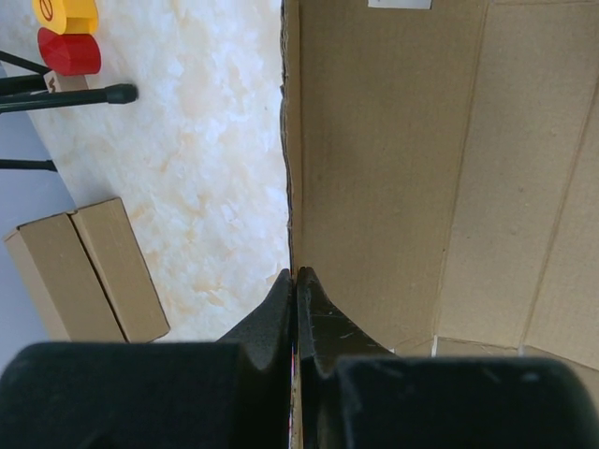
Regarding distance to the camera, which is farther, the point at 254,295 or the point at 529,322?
the point at 254,295

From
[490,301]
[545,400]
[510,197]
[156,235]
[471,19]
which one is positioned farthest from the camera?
[156,235]

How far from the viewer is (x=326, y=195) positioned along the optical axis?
175 millimetres

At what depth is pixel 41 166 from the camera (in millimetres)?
557

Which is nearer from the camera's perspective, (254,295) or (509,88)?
(509,88)

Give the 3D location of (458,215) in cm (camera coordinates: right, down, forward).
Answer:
(8.1, -0.5, 20.7)

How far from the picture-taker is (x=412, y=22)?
16.5 cm

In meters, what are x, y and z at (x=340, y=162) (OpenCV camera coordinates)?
(0.017, -0.027, 0.173)

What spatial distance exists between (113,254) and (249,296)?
0.193 meters

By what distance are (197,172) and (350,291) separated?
0.744ft

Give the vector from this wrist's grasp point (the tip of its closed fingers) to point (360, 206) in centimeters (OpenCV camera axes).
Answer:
(2.8, -2.8, 3.4)

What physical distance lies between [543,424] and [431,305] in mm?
200

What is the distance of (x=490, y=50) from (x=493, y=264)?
0.105m

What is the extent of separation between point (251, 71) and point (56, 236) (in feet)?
1.000

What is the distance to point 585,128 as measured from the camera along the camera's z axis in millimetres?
179

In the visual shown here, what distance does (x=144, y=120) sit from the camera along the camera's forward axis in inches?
15.56

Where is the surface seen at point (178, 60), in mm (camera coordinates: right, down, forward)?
(-101, -137, 336)

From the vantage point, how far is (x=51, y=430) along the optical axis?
0.098 ft

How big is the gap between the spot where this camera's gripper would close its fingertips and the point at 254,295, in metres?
0.240

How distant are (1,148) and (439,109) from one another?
615 mm

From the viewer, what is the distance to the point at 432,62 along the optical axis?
174 mm

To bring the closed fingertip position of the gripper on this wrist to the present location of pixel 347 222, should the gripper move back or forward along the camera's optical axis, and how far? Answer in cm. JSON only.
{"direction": "forward", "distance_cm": 3.4}

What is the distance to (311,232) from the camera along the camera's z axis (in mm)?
178

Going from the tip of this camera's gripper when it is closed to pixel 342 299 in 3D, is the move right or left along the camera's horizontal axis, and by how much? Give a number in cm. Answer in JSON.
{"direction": "right", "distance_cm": 2.1}

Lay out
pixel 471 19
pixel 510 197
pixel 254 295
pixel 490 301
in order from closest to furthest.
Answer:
1. pixel 471 19
2. pixel 510 197
3. pixel 490 301
4. pixel 254 295

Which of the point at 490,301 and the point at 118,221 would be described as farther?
the point at 118,221

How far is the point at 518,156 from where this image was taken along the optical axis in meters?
0.192
